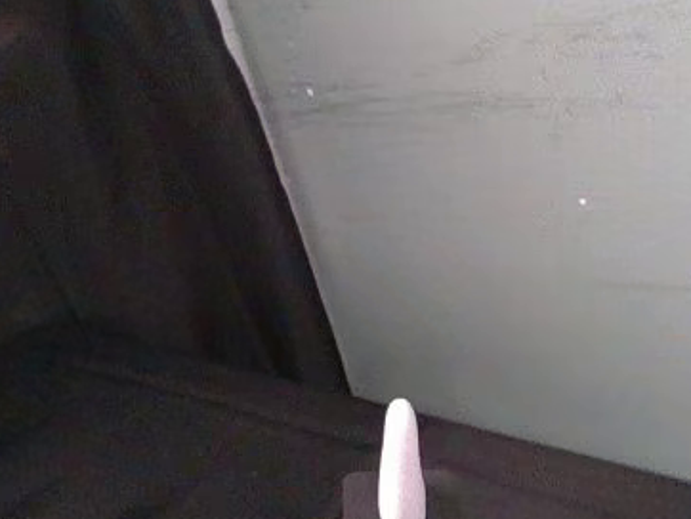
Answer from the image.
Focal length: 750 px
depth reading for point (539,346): 33 inches
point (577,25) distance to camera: 25 inches
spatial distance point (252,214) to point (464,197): 11 inches
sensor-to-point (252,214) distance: 37 inches
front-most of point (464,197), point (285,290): Point (464,197)
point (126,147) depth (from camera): 36 inches
